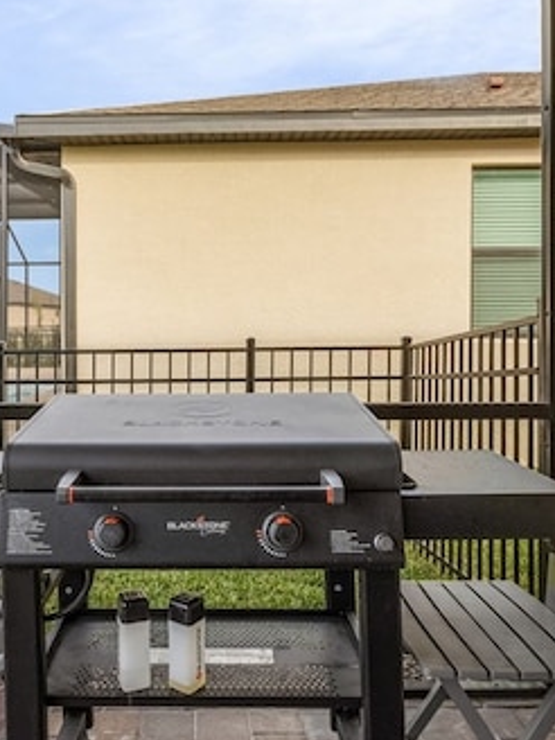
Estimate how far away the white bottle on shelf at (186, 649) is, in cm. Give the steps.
Edges: (186, 592), (187, 695)
Real span ≈ 22.1 cm
Span in pixels = √((187 - 186)² + (695 - 592)²) = 103 px
Focal length ≈ 700 px
Distance = focal length · real span / span in pixels = 700 · 22.1 / 103 = 150.2 cm
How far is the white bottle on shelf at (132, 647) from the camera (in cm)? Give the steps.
Edges: (134, 591), (134, 693)
Real span ≈ 22.1 cm
Span in pixels = 693 - 591 = 102 px
Distance = focal length · real span / span in pixels = 700 · 22.1 / 102 = 151.7 cm
